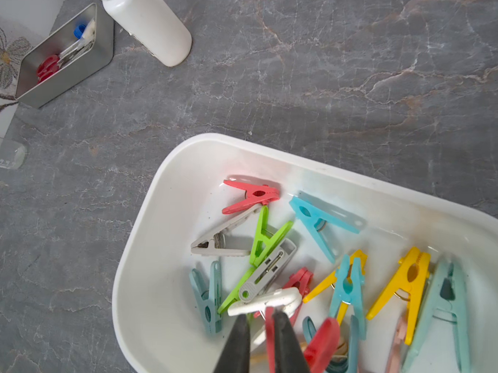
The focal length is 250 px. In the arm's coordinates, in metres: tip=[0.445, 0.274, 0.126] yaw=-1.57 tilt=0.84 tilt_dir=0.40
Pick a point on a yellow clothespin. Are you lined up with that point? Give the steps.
Yellow clothespin: pixel (410, 277)
Spot straight below the gripper: (311, 301)
Error right in the picture ~ 0.065 m
Error up in the picture ~ 0.017 m
Picture right, in the arm's axes = (cos(yaw), sin(yaw)) = (cos(-1.57), sin(-1.57)) = (0.001, -1.000)
Picture up, in the arm's axes = (-sin(yaw), cos(yaw)) = (1.000, 0.001)
Move = error right * picture right + error up * picture up = 0.065 * (0.001, -1.000) + 0.017 * (1.000, 0.001) = (0.017, -0.065) m
New position = tip + move = (0.445, 0.274) + (0.017, -0.065) = (0.462, 0.209) m
Distance to move = sqrt(0.017**2 + (-0.065)**2) = 0.067 m
Lined up (within 0.02 m)? 0.067 >= 0.02, so no
